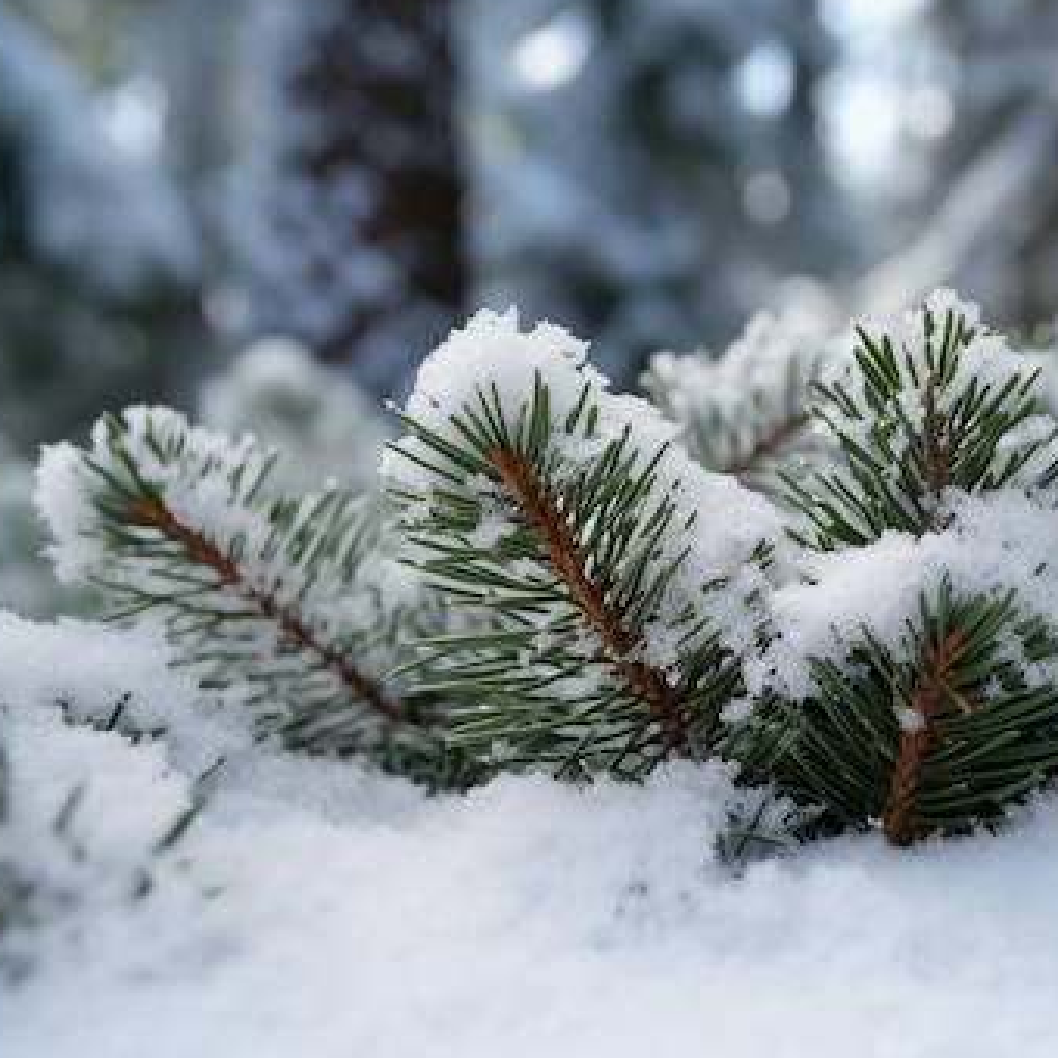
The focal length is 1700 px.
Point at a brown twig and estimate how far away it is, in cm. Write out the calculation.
Location: (589, 592)
Edges: (499, 449), (689, 751)
Apparent size = √((689 - 499)² + (751 - 449)²) = 357 px
True size ≈ 7.9 cm
Distance = focal length × true size / apparent size = 1700 × 7.9 / 357 = 37.6 cm
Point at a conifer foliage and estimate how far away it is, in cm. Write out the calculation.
Location: (247, 580)
Edges: (63, 446), (452, 767)
Apparent size = √((452 - 63)² + (767 - 446)²) = 504 px
True size ≈ 13.5 cm
Distance = focal length × true size / apparent size = 1700 × 13.5 / 504 = 45.5 cm
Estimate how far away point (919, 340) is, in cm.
37.5
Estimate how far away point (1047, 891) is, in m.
0.355
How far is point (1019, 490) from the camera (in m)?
0.383
